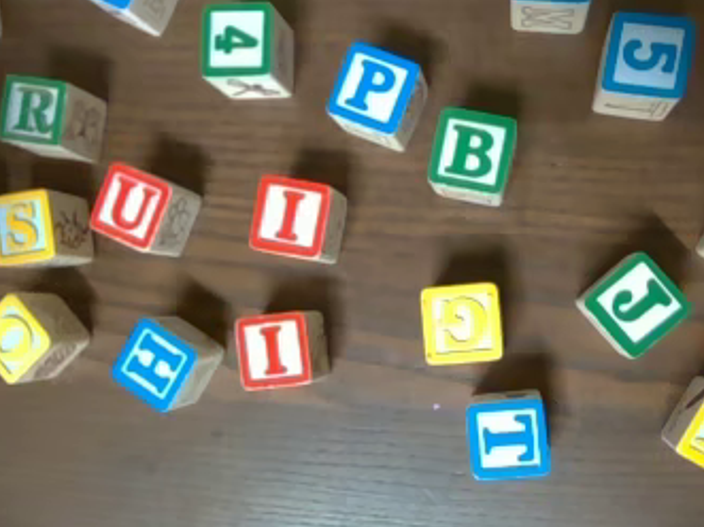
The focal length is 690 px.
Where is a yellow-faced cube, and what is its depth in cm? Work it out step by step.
Position in the image: (460, 309)
Edges: (458, 285), (465, 363)
Size in the image = sqrt((465 - 458)**2 + (363 - 285)**2) = 78 px
True size ~ 3.1 cm
Distance from the camera = focal length * true size / size in the image = 690 * 3.1 / 78 = 27.4 cm
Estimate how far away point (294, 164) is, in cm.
30.8
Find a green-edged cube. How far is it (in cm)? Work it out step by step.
Position in the image: (479, 134)
Edges: (463, 201), (481, 113)
Size in the image = sqrt((481 - 463)**2 + (201 - 113)**2) = 90 px
True size ~ 3.4 cm
Distance from the camera = focal length * true size / size in the image = 690 * 3.4 / 90 = 26.1 cm
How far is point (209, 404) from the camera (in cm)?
32.0
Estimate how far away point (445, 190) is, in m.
0.276
